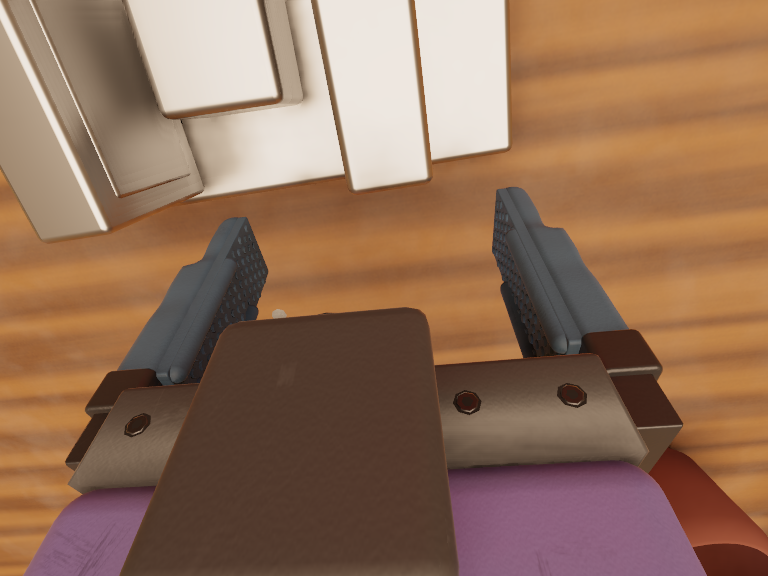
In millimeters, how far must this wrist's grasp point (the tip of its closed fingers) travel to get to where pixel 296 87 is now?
73

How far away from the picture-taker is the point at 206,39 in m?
0.138

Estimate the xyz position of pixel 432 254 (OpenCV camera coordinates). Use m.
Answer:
(0.029, -0.020, 0.236)

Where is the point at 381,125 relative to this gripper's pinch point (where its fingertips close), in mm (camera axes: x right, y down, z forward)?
(3, -26, -40)

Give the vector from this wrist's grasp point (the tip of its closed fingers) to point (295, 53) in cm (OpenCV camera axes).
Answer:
(-3.5, -8.3, 1.7)

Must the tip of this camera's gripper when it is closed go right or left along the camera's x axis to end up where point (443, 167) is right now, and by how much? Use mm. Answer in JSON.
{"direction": "right", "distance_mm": 37}

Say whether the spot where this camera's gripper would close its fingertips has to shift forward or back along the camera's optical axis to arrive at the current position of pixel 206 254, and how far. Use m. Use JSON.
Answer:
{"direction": "back", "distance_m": 0.023}

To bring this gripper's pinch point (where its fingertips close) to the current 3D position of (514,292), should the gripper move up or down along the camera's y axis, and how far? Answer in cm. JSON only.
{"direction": "down", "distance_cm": 2.4}

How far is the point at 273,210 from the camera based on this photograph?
0.227 metres

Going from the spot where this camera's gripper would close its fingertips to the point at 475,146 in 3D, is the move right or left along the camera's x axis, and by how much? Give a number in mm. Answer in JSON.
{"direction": "right", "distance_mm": 49}

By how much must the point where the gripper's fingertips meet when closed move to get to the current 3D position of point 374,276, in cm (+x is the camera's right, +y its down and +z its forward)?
(-0.2, 1.5, 8.6)

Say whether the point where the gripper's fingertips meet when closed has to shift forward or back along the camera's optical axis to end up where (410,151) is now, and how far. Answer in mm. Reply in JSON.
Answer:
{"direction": "back", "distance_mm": 38}

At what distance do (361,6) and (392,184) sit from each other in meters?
0.047

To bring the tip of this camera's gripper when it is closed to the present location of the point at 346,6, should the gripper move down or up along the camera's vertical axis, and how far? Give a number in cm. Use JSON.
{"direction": "up", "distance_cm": 5.3}

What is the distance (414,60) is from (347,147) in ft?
0.100

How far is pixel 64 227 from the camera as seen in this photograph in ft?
0.435

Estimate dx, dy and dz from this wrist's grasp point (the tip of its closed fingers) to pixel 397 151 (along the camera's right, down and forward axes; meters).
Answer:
(0.008, -0.020, -0.037)

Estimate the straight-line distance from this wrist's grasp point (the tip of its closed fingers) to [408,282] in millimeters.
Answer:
91

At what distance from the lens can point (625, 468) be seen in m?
0.057

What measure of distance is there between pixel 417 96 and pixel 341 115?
0.023 m
